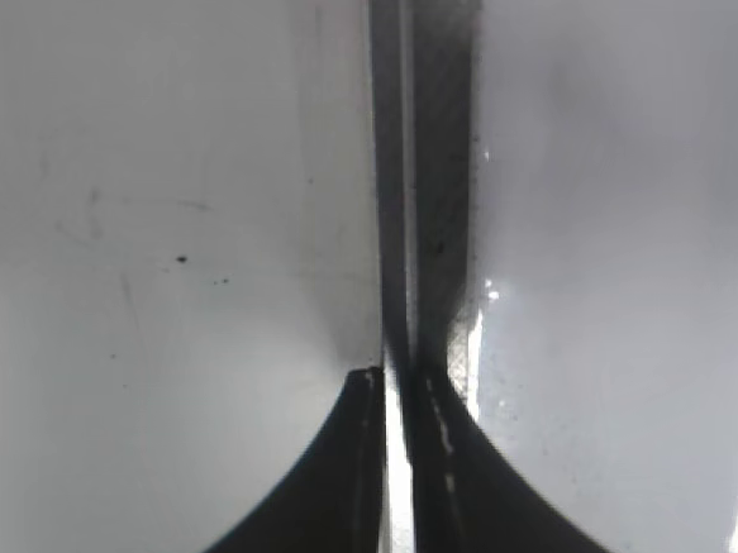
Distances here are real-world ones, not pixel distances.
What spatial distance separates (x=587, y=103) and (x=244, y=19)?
5.7 centimetres

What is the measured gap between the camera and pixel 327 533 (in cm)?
7.0

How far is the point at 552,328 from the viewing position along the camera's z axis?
119mm

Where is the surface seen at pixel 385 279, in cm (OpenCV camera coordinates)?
(0.3, 0.0, 11.4)

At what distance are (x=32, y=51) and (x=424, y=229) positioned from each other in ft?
0.23

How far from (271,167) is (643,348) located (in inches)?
3.12

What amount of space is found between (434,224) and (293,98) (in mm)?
32

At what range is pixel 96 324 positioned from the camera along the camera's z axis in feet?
0.41

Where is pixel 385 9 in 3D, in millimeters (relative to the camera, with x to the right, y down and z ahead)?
(3, -41, 95)

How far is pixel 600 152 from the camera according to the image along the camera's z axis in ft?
0.34

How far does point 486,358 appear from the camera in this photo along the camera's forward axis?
12.1cm

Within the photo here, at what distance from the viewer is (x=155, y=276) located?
118 mm

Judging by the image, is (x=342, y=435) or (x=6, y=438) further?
(x=6, y=438)

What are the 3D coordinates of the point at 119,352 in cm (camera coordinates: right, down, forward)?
(-5.0, 1.5, 12.6)

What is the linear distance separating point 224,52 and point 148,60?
1.3 centimetres

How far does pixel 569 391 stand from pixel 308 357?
5.3 cm

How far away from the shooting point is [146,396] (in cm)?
13.0

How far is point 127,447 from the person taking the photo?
0.14m

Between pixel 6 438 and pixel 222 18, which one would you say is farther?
pixel 6 438

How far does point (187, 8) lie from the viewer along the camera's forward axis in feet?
0.32

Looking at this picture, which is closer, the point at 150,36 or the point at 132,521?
the point at 150,36
